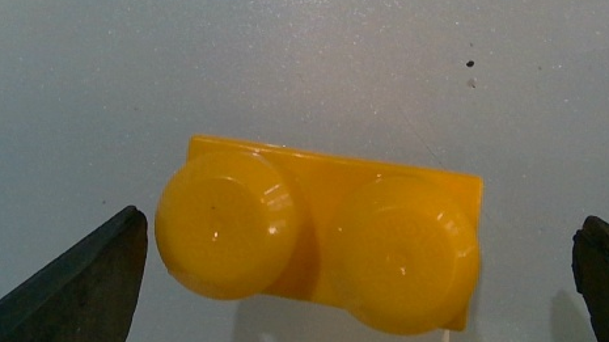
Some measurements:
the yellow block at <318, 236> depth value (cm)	10.0
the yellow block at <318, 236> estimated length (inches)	2.3
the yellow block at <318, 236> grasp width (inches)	1.1
